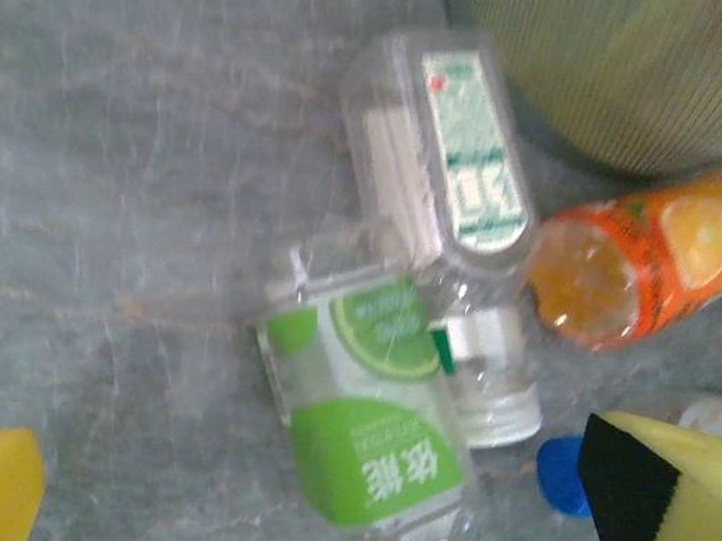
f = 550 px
For the orange bottle at [643, 260] and the crumpled lime-label bottle at [365, 428], the object farther from the fingertips of the gripper is the orange bottle.
Horizontal move in the image needed to bring the green-and-white label to the orange bottle at [643, 260]: right.
Vertical direction of the green-and-white label from the crumpled lime-label bottle at [365, 428] in the frame: up
